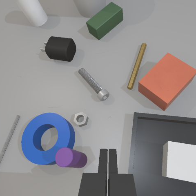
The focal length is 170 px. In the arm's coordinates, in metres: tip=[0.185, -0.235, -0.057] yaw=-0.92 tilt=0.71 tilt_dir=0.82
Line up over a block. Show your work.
Block: pixel (166, 81)
Spot straight below the gripper: (112, 157)
Gap right in the image ≈ 0.066 m
Gap up in the image ≈ 0.084 m
Image right, in the arm's axes = (cos(yaw), sin(yaw)) = (cos(-0.92), sin(-0.92)) = (0.606, -0.796)
Image up, in the arm's axes = (-sin(yaw), cos(yaw)) = (0.796, 0.606)
Move = gap right · image right + gap up · image up = 0.066 · (0.606, -0.796) + 0.084 · (0.796, 0.606) = (0.107, -0.002) m
New position = tip + move = (0.185, -0.235) + (0.107, -0.002) = (0.292, -0.237) m
Length of the move = √(0.107² + (-0.002)²) = 0.107 m
Lined up before moving (within 0.02 m)? 0.107 ≥ 0.02, so no
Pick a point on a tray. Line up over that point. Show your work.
Tray: pixel (151, 154)
Spot straight below the gripper: (112, 157)
Gap right in the image ≈ 0.044 m
Gap up in the image ≈ 0.004 m
Image right, in the arm's axes = (cos(yaw), sin(yaw)) = (cos(-0.92), sin(-0.92)) = (0.606, -0.796)
Image up, in the arm's axes = (-sin(yaw), cos(yaw)) = (0.796, 0.606)
Move = gap right · image right + gap up · image up = 0.044 · (0.606, -0.796) + 0.004 · (0.796, 0.606) = (0.030, -0.033) m
New position = tip + move = (0.185, -0.235) + (0.030, -0.033) = (0.215, -0.268) m
Length of the move = √(0.030² + (-0.033)²) = 0.045 m
Lined up before moving (within 0.02 m)? 0.045 ≥ 0.02, so no
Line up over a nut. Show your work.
Nut: pixel (77, 117)
Spot straight below the gripper: (112, 157)
Gap right in the image ≈ -0.044 m
Gap up in the image ≈ 0.049 m
Image right, in the arm's axes = (cos(yaw), sin(yaw)) = (cos(-0.92), sin(-0.92)) = (0.606, -0.796)
Image up, in the arm's axes = (-sin(yaw), cos(yaw)) = (0.796, 0.606)
Move = gap right · image right + gap up · image up = -0.044 · (0.606, -0.796) + 0.049 · (0.796, 0.606) = (0.012, 0.065) m
New position = tip + move = (0.185, -0.235) + (0.012, 0.065) = (0.197, -0.170) m
Length of the move = √(0.012² + 0.065²) = 0.066 m
Lined up before moving (within 0.02 m)? 0.066 ≥ 0.02, so no
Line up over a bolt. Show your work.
Bolt: pixel (94, 85)
Spot straight below the gripper: (112, 157)
Gap right in the image ≈ -0.023 m
Gap up in the image ≈ 0.090 m
Image right, in the arm's axes = (cos(yaw), sin(yaw)) = (cos(-0.92), sin(-0.92)) = (0.606, -0.796)
Image up, in the arm's axes = (-sin(yaw), cos(yaw)) = (0.796, 0.606)
Move = gap right · image right + gap up · image up = -0.023 · (0.606, -0.796) + 0.090 · (0.796, 0.606) = (0.058, 0.073) m
New position = tip + move = (0.185, -0.235) + (0.058, 0.073) = (0.243, -0.162) m
Length of the move = √(0.058² + 0.073²) = 0.093 m
Lined up before moving (within 0.02 m)? 0.093 ≥ 0.02, so no
